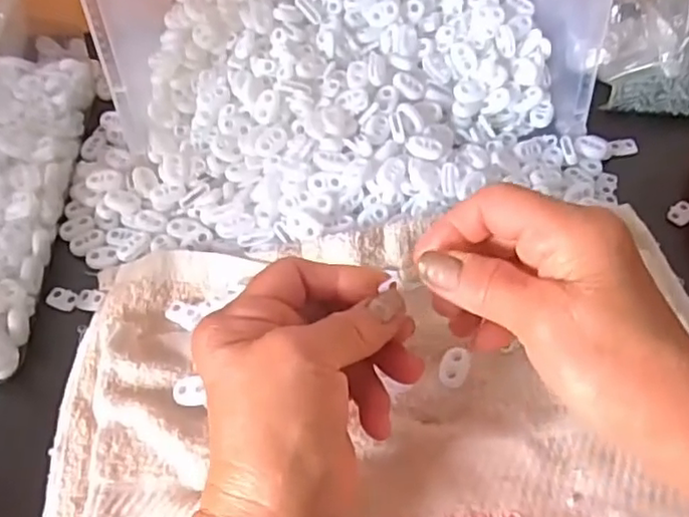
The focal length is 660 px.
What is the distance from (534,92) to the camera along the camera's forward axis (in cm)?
44.7

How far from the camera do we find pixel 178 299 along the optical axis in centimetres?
37.9

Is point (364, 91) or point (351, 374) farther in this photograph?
point (364, 91)

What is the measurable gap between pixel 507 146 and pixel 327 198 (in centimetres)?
12.7

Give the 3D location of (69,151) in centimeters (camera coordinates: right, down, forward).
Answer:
(-18.7, -7.3, 45.1)

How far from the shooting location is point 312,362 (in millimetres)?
246

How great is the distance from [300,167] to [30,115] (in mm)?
201

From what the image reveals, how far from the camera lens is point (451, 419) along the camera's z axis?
1.089 ft

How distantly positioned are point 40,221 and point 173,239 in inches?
3.27

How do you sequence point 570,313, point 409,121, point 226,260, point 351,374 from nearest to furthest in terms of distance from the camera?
point 570,313
point 351,374
point 226,260
point 409,121

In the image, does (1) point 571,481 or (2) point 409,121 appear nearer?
(1) point 571,481

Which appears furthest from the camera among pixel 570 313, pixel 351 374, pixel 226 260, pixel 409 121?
pixel 409 121

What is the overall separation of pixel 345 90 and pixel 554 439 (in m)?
0.245

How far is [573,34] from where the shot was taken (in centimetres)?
42.2

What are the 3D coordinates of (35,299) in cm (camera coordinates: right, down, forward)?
(-18.0, 2.4, 38.5)

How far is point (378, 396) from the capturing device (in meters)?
0.298

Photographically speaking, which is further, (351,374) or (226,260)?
(226,260)

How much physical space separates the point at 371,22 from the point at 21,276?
0.898 ft

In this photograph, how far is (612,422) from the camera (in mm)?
235

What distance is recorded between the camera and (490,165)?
0.414 m

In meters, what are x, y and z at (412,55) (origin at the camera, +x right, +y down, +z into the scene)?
(0.045, -0.135, 0.440)

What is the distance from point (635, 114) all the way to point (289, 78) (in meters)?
0.248

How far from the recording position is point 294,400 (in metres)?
0.239
